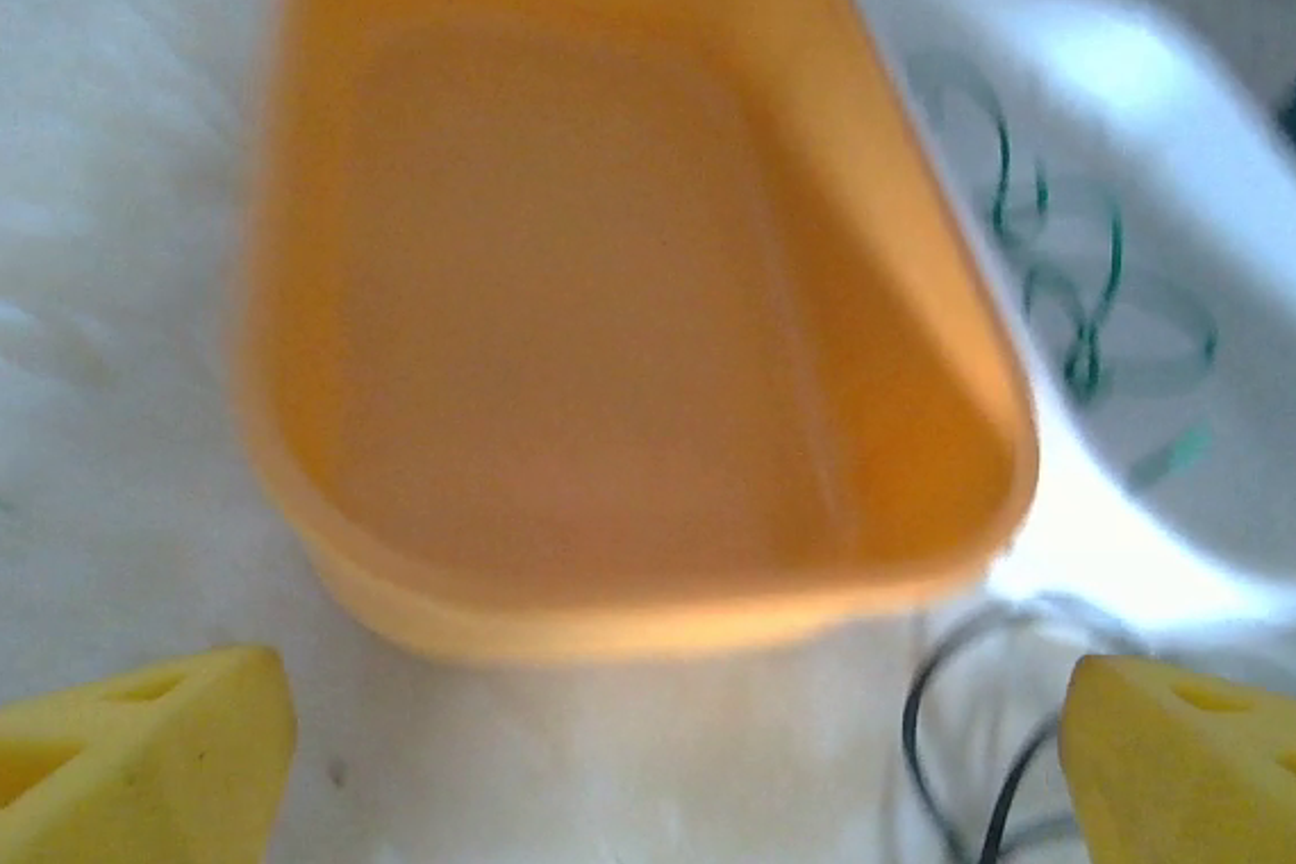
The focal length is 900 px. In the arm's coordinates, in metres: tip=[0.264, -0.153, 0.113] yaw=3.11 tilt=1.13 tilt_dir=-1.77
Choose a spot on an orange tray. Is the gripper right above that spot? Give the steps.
Orange tray: pixel (642, 619)
Going straight down, the gripper lands at: (492, 851)
Error right in the picture ≈ 0.010 m
Error up in the picture ≈ 0.026 m
Picture right, in the arm's axes = (cos(yaw), sin(yaw)) = (cos(3.11), sin(3.11)) = (-1.000, 0.032)
Picture up, in the arm's axes = (-sin(yaw), cos(yaw)) = (-0.032, -1.000)
Move = error right · picture right + error up · picture up = 0.010 · (-1.000, 0.032) + 0.026 · (-0.032, -1.000) = (-0.011, -0.026) m
New position = tip + move = (0.264, -0.153) + (-0.011, -0.026) = (0.253, -0.179) m
Length of the move = √((-0.011)² + (-0.026)²) = 0.028 m
Lined up (within 0.02 m)? 0.028 ≥ 0.02, so no
